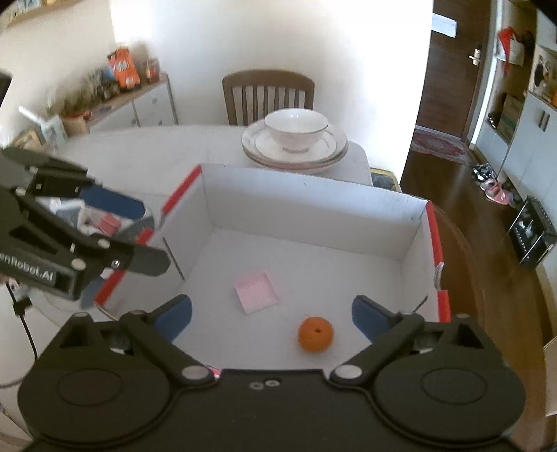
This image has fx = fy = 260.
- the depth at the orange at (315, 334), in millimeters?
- approx. 236 mm
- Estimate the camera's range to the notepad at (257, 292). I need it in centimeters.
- approx. 29.6 cm
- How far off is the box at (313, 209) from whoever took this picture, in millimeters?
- approx. 304 mm
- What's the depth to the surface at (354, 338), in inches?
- approx. 10.1 in
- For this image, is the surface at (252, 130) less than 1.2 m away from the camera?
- yep
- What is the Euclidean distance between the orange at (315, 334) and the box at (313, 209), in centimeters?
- approx. 14.4 cm
